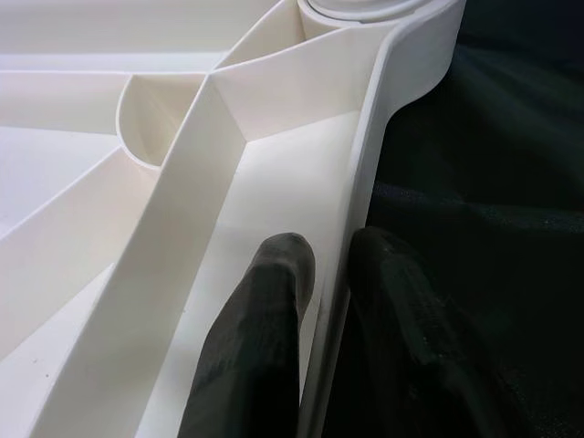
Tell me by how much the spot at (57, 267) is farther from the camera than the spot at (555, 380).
0.059 m
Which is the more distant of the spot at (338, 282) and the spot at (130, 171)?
The spot at (130, 171)
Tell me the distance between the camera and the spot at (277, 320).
0.061 m
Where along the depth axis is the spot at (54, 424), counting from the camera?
0.088 m
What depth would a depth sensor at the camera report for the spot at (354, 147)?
0.097 m
